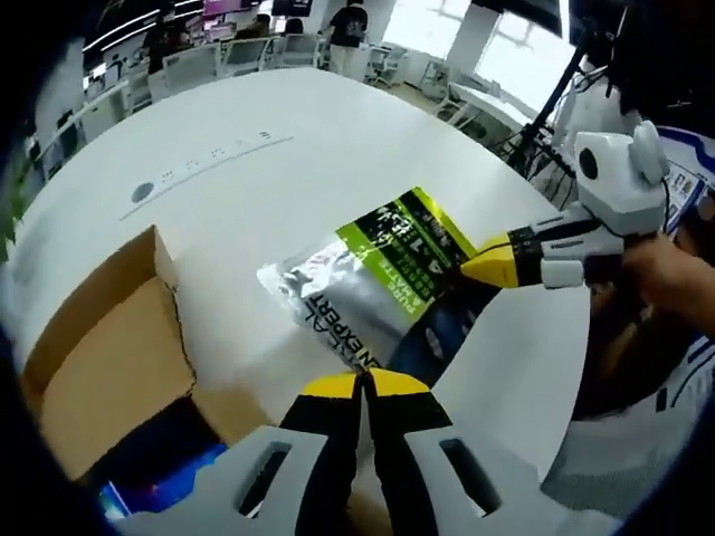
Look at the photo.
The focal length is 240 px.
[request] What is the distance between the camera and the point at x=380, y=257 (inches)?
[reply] 6.0 in
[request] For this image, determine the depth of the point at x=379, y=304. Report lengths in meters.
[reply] 0.138 m
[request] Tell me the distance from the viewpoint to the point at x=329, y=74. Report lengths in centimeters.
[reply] 64.2 cm
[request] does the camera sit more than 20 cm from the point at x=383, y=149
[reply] yes
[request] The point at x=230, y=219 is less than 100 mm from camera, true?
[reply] no
